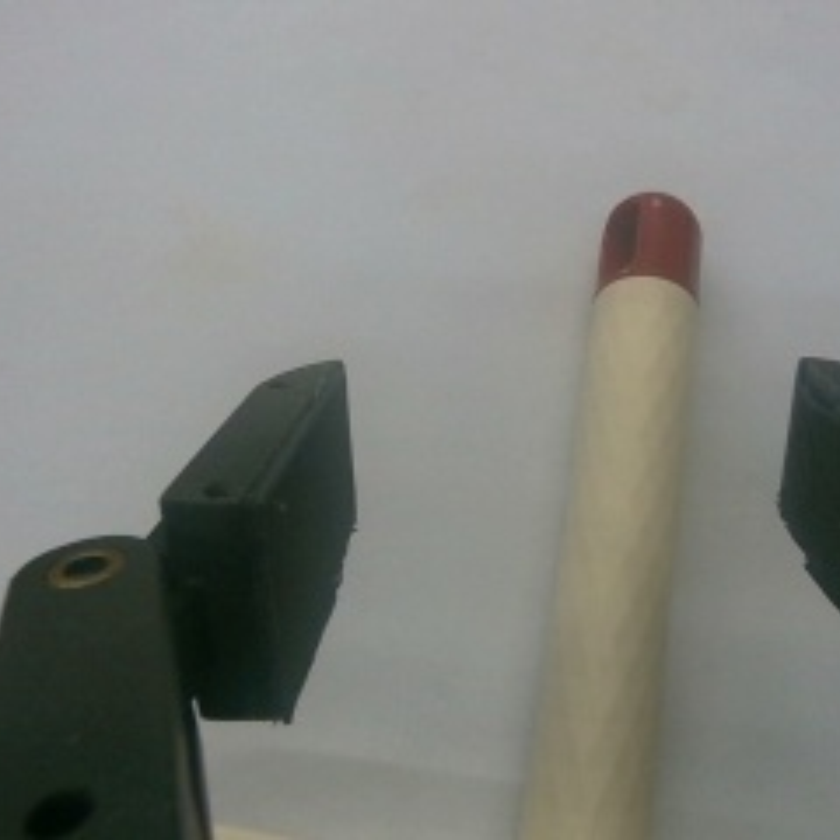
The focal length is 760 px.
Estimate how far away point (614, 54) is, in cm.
25.0
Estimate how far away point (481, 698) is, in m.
0.143
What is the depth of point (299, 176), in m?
0.227
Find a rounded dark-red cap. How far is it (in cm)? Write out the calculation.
Position in the image: (645, 243)
Edge pixels: (603, 235), (697, 249)
Size in the image = sqrt((697 - 603)**2 + (249 - 235)**2) = 95 px
True size ~ 2.3 cm
Distance = focal length * true size / size in the image = 760 * 2.3 / 95 = 18.4 cm
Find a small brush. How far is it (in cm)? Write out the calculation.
Position in the image: (621, 526)
Edge pixels: (568, 513), (676, 524)
Size in the image = sqrt((676 - 568)**2 + (524 - 513)**2) = 109 px
True size ~ 2.2 cm
Distance = focal length * true size / size in the image = 760 * 2.2 / 109 = 15.3 cm
